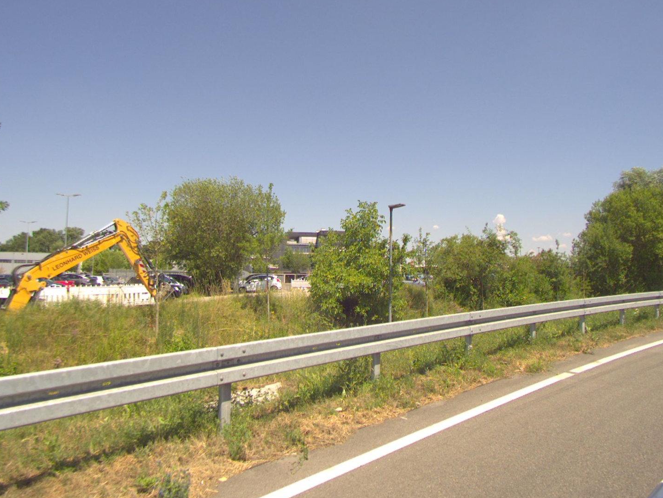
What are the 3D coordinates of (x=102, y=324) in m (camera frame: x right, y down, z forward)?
(-6.00, 1.88, 11.67)

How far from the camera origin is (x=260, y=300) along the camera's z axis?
1593 cm

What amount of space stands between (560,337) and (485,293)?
16.6 meters

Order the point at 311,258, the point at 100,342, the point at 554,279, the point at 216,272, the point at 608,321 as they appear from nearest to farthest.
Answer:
1. the point at 608,321
2. the point at 100,342
3. the point at 311,258
4. the point at 554,279
5. the point at 216,272

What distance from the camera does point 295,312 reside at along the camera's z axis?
1610 centimetres

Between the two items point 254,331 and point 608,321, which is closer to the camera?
point 608,321

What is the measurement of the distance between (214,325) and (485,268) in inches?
614

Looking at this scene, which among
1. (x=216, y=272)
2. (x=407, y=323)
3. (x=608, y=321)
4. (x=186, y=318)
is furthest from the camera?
(x=216, y=272)

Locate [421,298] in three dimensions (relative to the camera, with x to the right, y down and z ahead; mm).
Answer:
(4106, 2172, 21336)

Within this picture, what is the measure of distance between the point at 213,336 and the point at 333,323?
4550 millimetres

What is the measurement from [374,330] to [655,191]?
3239cm

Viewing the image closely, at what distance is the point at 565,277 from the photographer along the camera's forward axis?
30438 millimetres

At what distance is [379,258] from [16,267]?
39.7 feet

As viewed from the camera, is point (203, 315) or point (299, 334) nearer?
point (203, 315)

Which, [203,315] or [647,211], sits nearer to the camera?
[203,315]

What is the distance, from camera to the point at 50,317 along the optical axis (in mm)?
10947

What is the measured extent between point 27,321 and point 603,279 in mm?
36794

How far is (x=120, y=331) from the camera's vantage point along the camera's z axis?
1141 cm

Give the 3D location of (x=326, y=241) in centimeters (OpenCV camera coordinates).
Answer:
(-20, -26, 1740)

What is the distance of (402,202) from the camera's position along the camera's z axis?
16.6 m

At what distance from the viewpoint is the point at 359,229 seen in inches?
696

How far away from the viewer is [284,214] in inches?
1335

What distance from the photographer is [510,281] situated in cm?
2524
